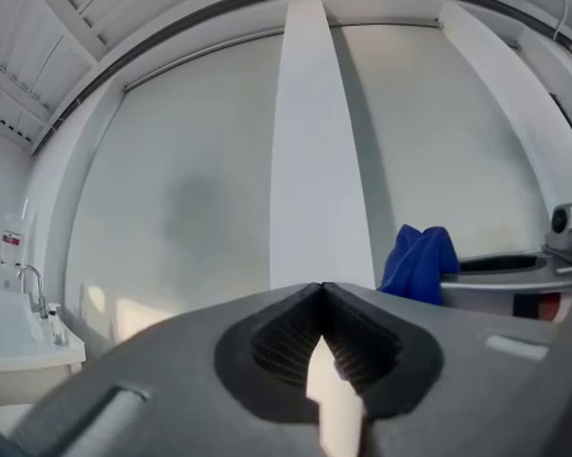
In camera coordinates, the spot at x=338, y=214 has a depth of 370mm.
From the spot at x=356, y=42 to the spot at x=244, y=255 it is 1058mm.
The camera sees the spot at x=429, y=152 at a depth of 465mm.
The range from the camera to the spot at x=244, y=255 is 555mm.
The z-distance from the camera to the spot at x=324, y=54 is 448mm.
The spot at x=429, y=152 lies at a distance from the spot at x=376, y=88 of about 333mm.
